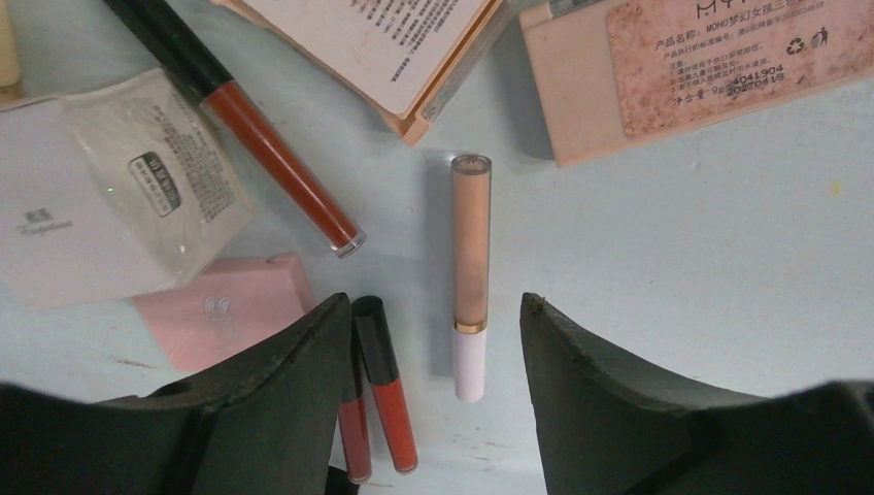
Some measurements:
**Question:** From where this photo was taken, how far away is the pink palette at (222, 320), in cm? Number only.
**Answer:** 18

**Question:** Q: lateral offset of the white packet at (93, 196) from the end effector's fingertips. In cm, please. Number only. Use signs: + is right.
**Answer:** -9

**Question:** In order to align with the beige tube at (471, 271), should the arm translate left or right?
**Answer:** right

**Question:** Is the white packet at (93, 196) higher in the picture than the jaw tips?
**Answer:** yes

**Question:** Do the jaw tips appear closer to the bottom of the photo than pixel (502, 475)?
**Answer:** no

